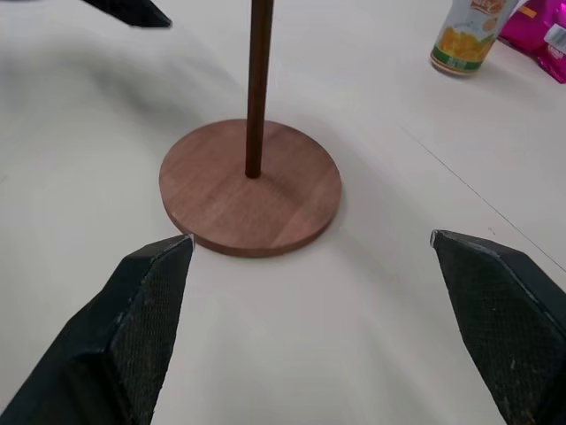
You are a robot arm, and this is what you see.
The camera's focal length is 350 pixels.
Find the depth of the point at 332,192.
10.4 in
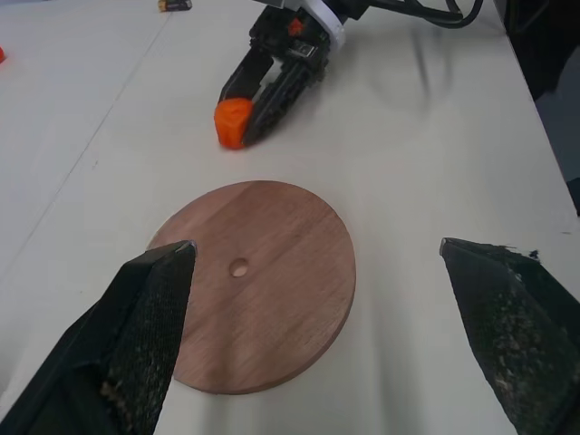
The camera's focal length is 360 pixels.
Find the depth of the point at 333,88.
12.7 in
